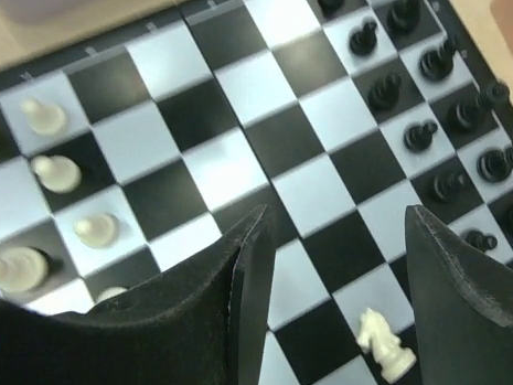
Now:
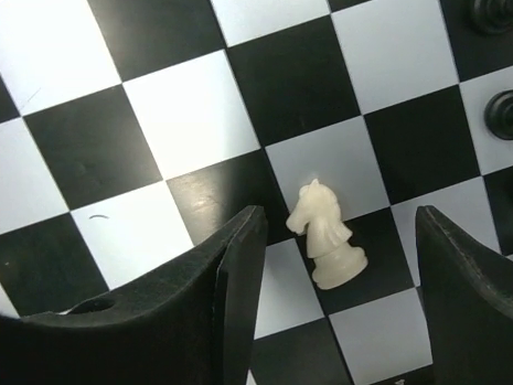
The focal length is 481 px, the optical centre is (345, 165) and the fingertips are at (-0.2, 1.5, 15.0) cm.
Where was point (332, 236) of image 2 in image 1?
[388, 341]
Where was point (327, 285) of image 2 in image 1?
[391, 378]
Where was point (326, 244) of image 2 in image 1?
[385, 347]
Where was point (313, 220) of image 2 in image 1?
[374, 335]
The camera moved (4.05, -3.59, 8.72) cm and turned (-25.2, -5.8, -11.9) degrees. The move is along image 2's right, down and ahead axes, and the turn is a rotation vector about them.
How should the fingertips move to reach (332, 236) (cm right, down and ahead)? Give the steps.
Match in image 1: (388, 341)
Lens distortion: small
Corrected for the turn = (388, 341) rotated by (25.2, 5.8, 11.9) degrees = (420, 134)
Shift in y = 134 - 236 = -102 px
Pixels from centre = 134 - 165 = -31 px
Depth = (focal length * move down - pixels from centre * move ahead) / shift = (481 * (-3.59) - (-31) * 8.72) / (-102) = (-1726.79 - (-270.32)) / (-102) = -1456.47 / (-102) = 14.3 cm
Right of the camera = (x - centre x) * depth / focal length = (332 - 345) * 14.3 / 481 = -0.4 cm
Down from the camera = (y - centre y) * depth / focal length = (236 - 165) * 14.3 / 481 = 2.1 cm
From the fingertips = (right, down, depth) - fingertips = (-0.4, 2.1, 14.3) - (-0.2, 1.5, 15.0) = (-0.2, 0.6, -0.7) cm
Between the fingers? yes
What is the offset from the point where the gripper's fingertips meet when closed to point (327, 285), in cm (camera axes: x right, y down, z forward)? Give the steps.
Match in image 1: (391, 378)
Lens distortion: small
Corrected for the turn = (391, 378) rotated by (25.2, 5.8, 11.9) degrees = (414, 165)
Shift in y = 165 - 285 = -120 px
Pixels from centre = 165 - 165 = 0 px
Depth = (focal length * move down - pixels from centre * move ahead) / shift = (481 * (-3.59) - 0 * 8.72) / (-120) = (-1726.79 - 0) / (-120) = -1726.79 / (-120) = 14.4 cm
Right of the camera = (x - centre x) * depth / focal length = (327 - 345) * 14.4 / 481 = -0.5 cm
Down from the camera = (y - centre y) * depth / focal length = (285 - 165) * 14.4 / 481 = 3.6 cm
From the fingertips = (right, down, depth) - fingertips = (-0.5, 3.6, 14.4) - (-0.2, 1.5, 15.0) = (-0.3, 2.1, -0.6) cm
Between the fingers? yes
